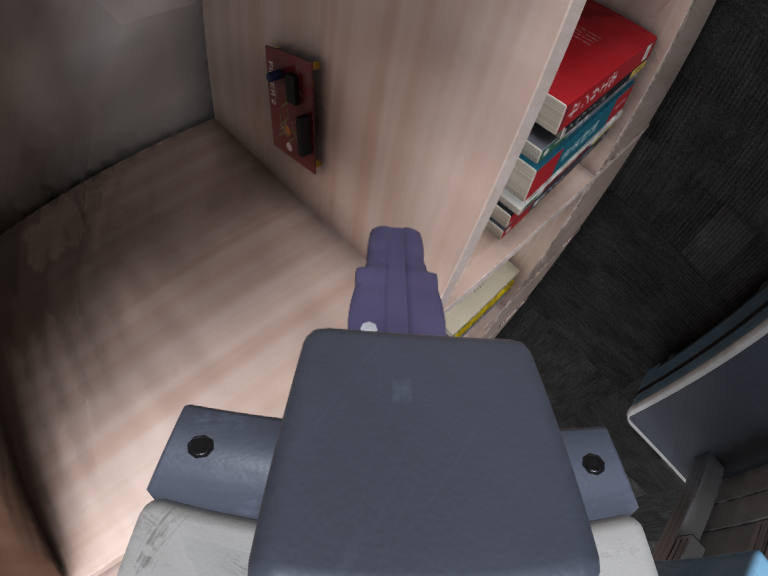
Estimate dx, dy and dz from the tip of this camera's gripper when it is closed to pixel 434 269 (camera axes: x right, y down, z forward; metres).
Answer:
(0.028, 0.007, 0.085)

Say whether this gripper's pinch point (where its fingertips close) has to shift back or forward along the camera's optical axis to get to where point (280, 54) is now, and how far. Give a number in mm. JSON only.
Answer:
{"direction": "forward", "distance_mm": 63}

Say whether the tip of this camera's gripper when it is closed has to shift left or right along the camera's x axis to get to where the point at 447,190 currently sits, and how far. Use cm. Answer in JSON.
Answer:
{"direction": "right", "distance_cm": 3.0}

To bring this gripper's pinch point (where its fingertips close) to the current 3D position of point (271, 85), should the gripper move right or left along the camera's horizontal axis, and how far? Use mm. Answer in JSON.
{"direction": "left", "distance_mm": 90}

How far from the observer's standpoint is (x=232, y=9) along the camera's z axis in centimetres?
25.6

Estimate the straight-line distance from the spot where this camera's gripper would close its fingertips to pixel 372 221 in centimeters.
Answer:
11.4

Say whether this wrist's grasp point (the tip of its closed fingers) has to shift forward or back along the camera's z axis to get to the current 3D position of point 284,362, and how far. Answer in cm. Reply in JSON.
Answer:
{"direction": "forward", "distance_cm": 8.9}

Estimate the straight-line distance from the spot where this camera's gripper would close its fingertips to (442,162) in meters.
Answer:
0.062

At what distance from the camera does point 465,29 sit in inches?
5.53

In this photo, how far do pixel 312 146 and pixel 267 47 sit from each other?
0.084m

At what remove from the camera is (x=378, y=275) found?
12.6 centimetres

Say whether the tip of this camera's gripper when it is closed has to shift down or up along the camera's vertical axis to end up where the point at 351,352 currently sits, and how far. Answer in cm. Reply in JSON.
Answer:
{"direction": "down", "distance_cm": 2.7}

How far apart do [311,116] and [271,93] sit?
5.4 cm

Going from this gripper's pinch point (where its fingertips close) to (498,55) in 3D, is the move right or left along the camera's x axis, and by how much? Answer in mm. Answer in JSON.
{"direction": "right", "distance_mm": 43}

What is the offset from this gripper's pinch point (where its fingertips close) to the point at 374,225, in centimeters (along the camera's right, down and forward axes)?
(-1.1, -2.6, 11.0)

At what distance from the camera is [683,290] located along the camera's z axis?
0.751m

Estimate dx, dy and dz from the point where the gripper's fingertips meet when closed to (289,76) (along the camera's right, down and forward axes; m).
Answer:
(-0.068, -0.124, 0.063)

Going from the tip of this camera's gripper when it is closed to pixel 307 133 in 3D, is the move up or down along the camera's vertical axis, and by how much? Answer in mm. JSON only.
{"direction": "up", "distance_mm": 90}

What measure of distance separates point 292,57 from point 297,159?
0.281 feet

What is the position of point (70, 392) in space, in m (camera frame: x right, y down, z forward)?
(-0.228, 0.076, 0.212)
